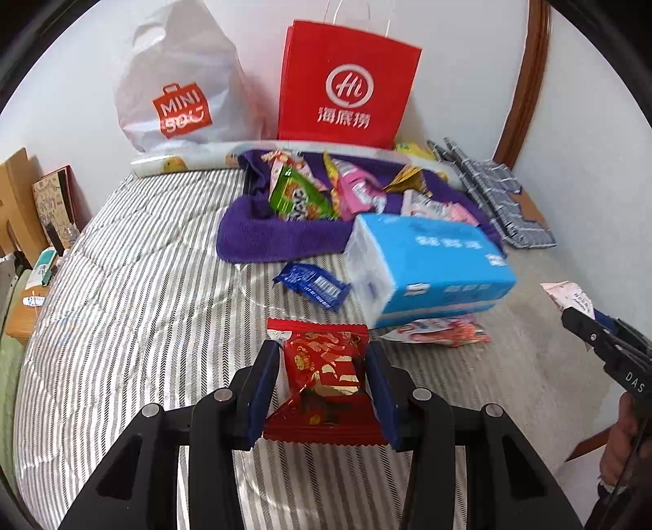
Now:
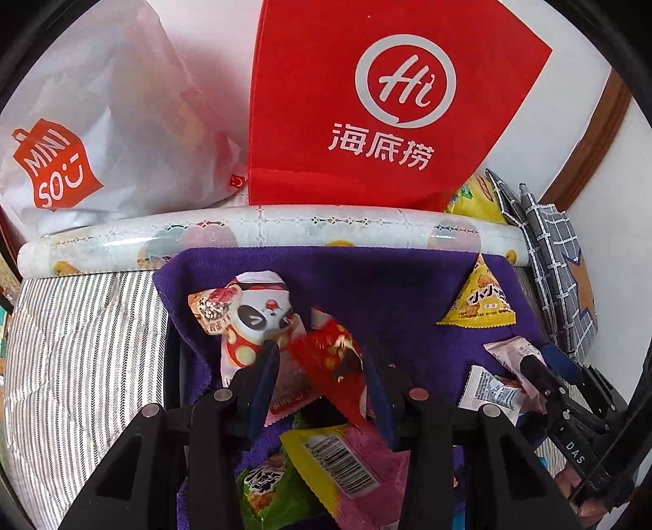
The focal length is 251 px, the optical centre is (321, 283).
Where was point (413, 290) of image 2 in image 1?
hidden
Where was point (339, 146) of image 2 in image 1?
[322, 118]
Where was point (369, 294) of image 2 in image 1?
hidden
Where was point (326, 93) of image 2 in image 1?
[314, 94]
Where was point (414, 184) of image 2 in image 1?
[363, 136]
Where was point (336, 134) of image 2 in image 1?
[321, 113]
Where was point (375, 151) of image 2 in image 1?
[340, 120]
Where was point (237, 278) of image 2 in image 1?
[280, 151]
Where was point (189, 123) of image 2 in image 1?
[253, 108]
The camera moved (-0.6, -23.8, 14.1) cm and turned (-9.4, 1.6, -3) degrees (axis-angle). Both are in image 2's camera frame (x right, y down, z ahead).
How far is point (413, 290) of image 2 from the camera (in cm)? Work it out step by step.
In image 1: hidden, so can't triangulate
Depth by eye ≈ 21.2 cm
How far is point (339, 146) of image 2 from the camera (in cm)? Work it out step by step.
In image 1: (322, 118)
Lens distortion: too large to triangulate
Depth by eye ≈ 18.4 cm
